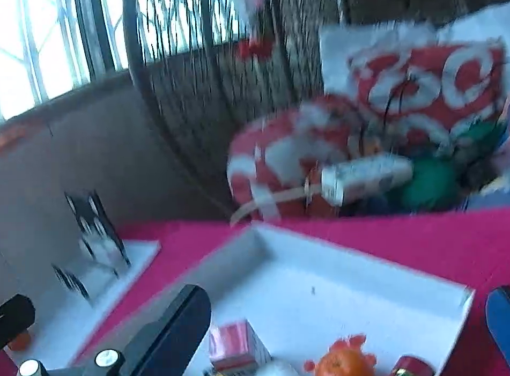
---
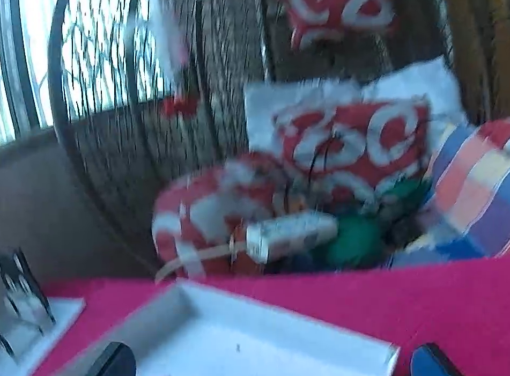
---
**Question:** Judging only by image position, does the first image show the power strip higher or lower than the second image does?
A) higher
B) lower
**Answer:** A

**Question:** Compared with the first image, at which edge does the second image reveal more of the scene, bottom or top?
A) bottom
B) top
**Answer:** B

